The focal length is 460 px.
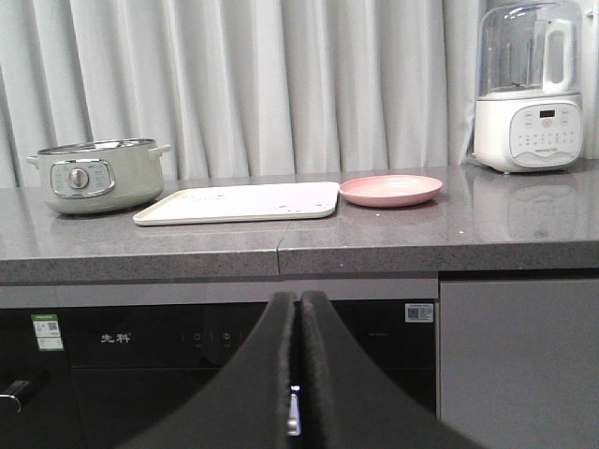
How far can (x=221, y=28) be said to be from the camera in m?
1.206

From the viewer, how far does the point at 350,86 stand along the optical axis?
1.236m

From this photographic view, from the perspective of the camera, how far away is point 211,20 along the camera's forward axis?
1223 millimetres

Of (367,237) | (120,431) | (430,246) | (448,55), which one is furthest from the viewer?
(448,55)

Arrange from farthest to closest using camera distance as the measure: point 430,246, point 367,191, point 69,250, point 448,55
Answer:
point 448,55
point 367,191
point 69,250
point 430,246

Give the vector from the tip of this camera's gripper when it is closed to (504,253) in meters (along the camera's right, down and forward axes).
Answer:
(0.280, 0.028, 0.513)

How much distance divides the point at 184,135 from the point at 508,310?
0.960 m

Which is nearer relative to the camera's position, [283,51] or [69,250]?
[69,250]

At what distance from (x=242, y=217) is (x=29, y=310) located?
37.7cm

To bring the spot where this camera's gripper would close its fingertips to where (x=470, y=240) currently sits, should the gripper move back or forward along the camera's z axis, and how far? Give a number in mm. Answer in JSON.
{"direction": "forward", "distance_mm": 532}

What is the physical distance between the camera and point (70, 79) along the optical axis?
1315 mm

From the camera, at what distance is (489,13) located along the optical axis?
3.573 feet

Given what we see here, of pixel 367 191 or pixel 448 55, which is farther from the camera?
pixel 448 55

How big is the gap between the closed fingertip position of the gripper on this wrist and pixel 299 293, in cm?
58.3

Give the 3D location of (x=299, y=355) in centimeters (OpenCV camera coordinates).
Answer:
(0.0, 3.2, 10.2)

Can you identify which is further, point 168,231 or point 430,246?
point 168,231

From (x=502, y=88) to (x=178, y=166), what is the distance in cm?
88.7

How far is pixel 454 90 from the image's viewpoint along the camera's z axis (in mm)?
1205

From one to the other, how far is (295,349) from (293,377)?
1.0cm

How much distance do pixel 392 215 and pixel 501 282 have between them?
0.209 metres

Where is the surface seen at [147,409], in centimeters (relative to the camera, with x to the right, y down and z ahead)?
(-25.5, 33.6, 78.9)

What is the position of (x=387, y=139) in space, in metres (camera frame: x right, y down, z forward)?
(0.240, -0.191, 1.258)

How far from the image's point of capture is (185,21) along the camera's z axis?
4.046 ft

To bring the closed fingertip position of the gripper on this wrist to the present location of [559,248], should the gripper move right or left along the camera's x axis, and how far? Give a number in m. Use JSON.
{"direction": "right", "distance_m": 0.348}

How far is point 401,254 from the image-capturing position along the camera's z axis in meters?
0.652

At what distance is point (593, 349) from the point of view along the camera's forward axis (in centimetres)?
66.4

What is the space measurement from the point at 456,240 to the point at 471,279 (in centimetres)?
6.0
